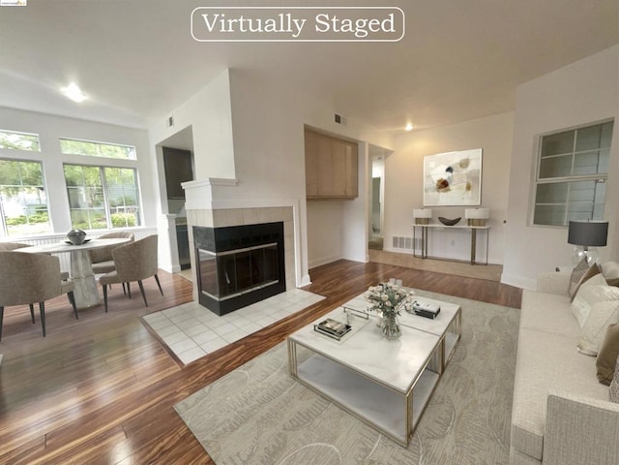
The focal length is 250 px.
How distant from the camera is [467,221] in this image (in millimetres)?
4910

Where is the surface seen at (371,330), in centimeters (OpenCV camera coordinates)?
(47, 73, 183)

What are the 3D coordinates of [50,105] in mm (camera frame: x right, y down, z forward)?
(-3909, -1921, 3709)

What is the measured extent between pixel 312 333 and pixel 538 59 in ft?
12.8

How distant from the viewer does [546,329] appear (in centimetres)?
171

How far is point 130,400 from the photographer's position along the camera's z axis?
5.62ft

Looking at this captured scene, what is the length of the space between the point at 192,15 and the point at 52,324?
140 inches

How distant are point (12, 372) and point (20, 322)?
51.4 inches

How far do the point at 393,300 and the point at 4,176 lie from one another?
5.98 metres

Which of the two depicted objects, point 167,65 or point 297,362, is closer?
point 297,362

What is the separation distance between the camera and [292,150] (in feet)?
11.9

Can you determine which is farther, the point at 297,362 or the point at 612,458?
the point at 297,362

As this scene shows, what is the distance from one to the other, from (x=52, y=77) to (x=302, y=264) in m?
3.92

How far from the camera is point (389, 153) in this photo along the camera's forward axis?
603 centimetres

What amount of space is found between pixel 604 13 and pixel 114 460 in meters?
4.85

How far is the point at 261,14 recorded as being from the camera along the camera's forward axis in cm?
210

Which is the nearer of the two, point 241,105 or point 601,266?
point 601,266

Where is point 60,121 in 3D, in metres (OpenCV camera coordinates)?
(-4.28, -1.90, 4.21)

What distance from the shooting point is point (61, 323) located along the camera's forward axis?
9.36 feet

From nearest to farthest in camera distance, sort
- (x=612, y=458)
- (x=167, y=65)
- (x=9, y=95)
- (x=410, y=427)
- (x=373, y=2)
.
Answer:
(x=612, y=458) → (x=410, y=427) → (x=373, y=2) → (x=167, y=65) → (x=9, y=95)

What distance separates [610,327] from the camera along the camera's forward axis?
125cm

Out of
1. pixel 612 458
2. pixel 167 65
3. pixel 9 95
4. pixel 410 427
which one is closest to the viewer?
pixel 612 458

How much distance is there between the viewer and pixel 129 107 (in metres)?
3.84
